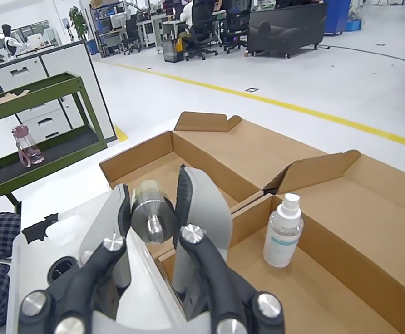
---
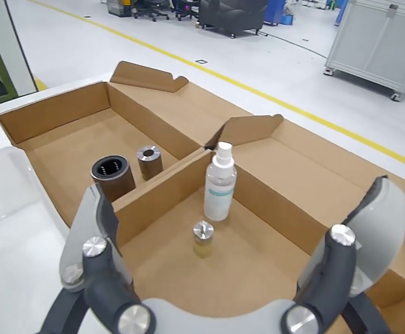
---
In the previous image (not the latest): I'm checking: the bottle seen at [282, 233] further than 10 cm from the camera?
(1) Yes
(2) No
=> 1
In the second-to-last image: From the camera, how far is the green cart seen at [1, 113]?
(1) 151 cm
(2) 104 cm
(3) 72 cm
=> 3
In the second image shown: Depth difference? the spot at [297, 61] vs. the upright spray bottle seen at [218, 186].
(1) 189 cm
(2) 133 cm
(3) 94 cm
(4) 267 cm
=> 4
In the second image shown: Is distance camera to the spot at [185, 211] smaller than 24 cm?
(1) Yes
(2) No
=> 2
